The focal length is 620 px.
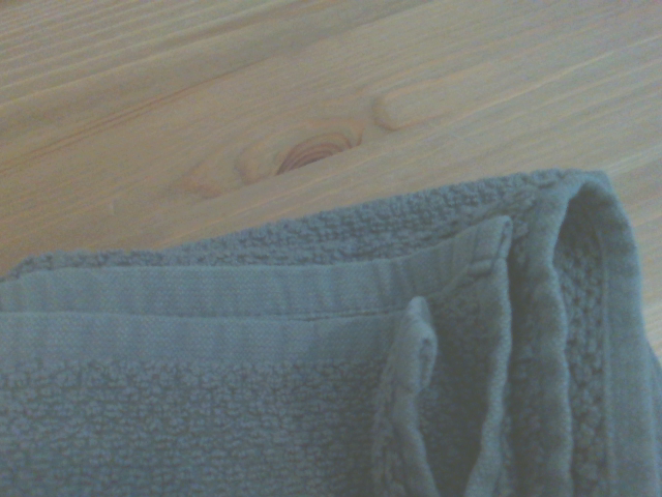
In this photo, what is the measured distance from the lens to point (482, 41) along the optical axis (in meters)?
0.244

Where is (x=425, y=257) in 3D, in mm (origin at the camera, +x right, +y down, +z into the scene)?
(31, 0, 198)

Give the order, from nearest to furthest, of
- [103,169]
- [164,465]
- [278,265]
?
[164,465], [278,265], [103,169]

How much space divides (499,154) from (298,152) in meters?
0.074

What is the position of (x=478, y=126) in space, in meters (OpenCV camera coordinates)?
(0.056, -0.048, 0.233)

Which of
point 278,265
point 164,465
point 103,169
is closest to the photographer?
point 164,465

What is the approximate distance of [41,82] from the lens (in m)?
0.233

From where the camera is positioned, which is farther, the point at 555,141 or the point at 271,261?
the point at 555,141

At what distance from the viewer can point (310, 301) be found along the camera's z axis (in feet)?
0.632

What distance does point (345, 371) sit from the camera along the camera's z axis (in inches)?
7.38

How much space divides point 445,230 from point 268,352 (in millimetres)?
69

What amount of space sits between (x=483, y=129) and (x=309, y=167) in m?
0.066

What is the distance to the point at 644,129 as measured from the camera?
0.236 m

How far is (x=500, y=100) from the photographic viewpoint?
23.7cm

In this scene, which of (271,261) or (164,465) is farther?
(271,261)

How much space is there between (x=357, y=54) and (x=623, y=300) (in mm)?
130

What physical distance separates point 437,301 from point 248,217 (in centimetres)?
7.3

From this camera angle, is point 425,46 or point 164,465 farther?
point 425,46

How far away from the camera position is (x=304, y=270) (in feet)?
0.642

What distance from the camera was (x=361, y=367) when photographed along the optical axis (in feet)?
0.618

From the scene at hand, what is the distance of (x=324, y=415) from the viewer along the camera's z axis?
183 millimetres

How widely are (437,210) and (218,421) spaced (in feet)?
0.314

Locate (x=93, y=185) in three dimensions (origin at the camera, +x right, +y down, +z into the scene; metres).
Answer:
(-0.082, -0.025, 0.222)
